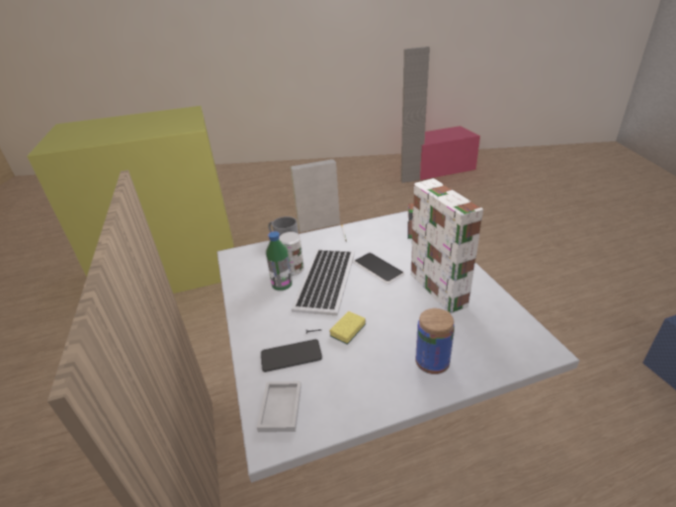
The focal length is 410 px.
Prompt: What is the distance between the camera and the bottle at [278, 263]?
Response: 46.1 in

Prompt: What is the distance between the camera and the jar at [434, 341]?
Response: 34.4 in

Prompt: What is the distance between the camera and the phone at [291, 355]?
Response: 39.5 in

